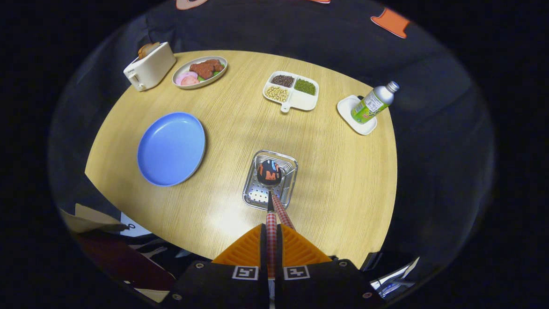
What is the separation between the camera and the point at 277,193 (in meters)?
0.31

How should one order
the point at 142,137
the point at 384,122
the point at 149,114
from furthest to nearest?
1. the point at 384,122
2. the point at 149,114
3. the point at 142,137

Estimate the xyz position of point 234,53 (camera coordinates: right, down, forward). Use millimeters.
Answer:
(-160, -481, 479)

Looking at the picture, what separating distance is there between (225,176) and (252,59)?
0.49 metres

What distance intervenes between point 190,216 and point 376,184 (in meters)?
0.49

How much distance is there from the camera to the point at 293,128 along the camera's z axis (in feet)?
1.24

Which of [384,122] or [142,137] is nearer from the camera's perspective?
[142,137]

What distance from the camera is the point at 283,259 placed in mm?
75

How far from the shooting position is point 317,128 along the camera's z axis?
386mm

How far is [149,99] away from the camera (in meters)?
0.36

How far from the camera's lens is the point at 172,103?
0.37m

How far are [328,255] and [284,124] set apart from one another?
39.8 cm

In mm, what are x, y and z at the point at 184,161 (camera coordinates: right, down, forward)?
(-210, 15, 313)

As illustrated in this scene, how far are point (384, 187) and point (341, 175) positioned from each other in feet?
0.52

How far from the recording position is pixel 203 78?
39.6 centimetres

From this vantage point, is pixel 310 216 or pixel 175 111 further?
pixel 175 111

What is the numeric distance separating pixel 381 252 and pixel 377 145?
15.73 inches

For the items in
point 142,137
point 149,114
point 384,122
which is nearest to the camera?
point 142,137

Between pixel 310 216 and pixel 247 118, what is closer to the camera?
pixel 310 216

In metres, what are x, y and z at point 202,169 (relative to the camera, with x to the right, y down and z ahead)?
(-0.163, 0.038, 0.319)

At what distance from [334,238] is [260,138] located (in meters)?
0.34

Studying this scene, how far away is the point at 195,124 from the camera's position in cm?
33.7

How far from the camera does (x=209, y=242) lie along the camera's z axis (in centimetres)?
26.4
